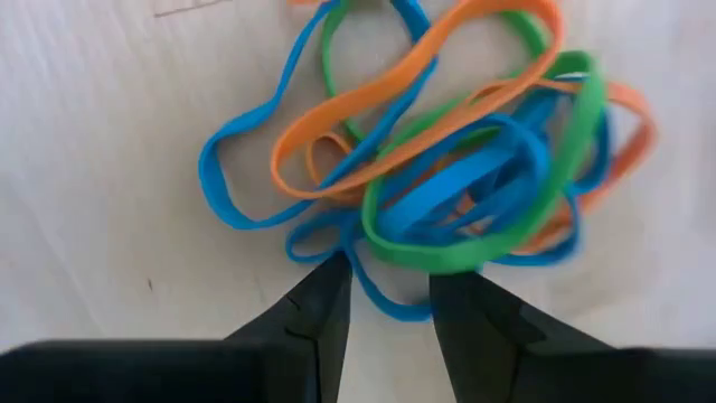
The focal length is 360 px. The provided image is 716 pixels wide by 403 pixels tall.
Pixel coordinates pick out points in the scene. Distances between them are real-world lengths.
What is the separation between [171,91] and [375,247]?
0.063 metres

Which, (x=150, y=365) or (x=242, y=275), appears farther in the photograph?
(x=242, y=275)

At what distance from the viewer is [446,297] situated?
0.294 ft

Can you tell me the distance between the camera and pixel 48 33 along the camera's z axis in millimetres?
81

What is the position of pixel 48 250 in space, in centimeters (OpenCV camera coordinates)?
(-8.2, 1.2, 9.4)

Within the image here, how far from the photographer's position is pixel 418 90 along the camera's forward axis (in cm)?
9.5

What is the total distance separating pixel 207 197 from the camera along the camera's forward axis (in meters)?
0.091

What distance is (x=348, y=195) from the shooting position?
0.309 feet

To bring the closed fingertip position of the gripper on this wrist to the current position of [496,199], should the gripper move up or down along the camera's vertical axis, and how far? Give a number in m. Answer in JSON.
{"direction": "up", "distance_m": 0.019}

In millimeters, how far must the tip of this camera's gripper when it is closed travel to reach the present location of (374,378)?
44

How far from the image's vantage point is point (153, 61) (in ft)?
0.282

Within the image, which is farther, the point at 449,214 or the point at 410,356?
the point at 410,356

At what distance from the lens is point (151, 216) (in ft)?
0.315

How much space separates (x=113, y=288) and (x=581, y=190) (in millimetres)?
140

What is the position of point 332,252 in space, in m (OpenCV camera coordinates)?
(-0.008, 0.014, 0.107)

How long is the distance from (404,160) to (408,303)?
0.170 feet

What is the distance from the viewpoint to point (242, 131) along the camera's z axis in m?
0.092

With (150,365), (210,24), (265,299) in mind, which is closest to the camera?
(150,365)

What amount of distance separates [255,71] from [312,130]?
2.1cm

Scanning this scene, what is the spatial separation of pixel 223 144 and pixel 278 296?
47 millimetres

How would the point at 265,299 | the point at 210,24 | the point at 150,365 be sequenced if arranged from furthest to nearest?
the point at 265,299
the point at 210,24
the point at 150,365

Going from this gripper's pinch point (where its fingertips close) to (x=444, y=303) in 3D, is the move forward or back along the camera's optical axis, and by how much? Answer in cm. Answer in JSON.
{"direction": "back", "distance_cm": 1.9}

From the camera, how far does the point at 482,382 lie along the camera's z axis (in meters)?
0.072

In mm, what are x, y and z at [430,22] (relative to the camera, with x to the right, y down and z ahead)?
(18, -46, 92)

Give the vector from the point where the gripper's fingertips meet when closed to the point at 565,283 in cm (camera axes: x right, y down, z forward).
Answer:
(6.1, 1.0, 1.7)

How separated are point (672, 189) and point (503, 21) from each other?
0.086m
